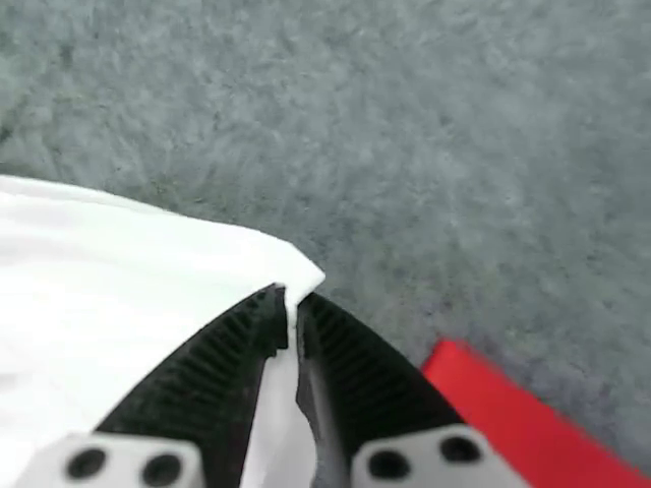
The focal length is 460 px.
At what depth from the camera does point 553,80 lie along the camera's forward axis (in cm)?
18.5

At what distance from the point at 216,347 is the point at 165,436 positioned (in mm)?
27

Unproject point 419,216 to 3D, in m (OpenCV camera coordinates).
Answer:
(0.041, -0.009, 0.189)

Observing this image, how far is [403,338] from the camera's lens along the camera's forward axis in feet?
0.65

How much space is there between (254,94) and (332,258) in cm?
7.1

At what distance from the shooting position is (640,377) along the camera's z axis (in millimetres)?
212

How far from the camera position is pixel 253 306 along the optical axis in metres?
0.12

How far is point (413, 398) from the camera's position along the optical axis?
9.1cm

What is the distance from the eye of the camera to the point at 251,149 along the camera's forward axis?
17.8 centimetres

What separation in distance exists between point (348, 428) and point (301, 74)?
0.437 feet

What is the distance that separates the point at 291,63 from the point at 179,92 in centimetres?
4.3

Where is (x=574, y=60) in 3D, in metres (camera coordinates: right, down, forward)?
(0.102, -0.071, 0.185)

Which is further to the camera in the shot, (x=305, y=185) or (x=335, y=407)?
(x=305, y=185)

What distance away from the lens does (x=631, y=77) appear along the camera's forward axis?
0.617 feet

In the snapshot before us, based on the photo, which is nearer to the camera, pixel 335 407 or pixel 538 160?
pixel 335 407

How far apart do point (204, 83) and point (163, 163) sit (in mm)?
34

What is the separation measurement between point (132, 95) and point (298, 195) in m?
0.07

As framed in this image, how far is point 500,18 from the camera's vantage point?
180mm

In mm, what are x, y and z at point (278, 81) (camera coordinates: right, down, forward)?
(-16, -59, 175)

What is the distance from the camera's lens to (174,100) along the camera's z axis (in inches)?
6.79
